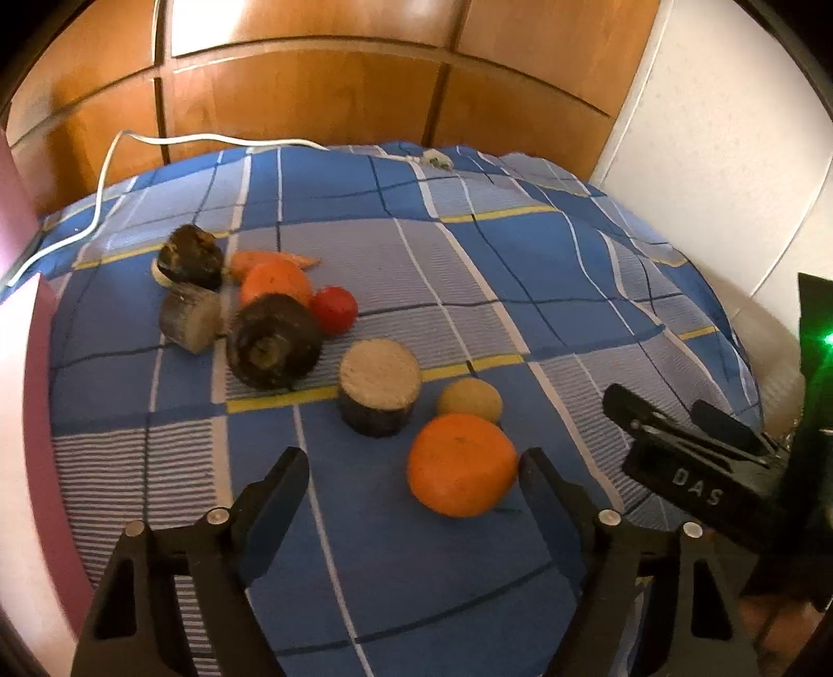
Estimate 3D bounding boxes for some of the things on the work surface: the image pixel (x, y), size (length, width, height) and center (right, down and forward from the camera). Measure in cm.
- orange fruit: [460, 465]; [3.7, 3.3, 3.4]; [1.4, 5.1, 11.2] cm
- cut root vegetable piece: [380, 380]; [3.5, 3.3, 2.5]; [-1.6, 2.3, 13.6] cm

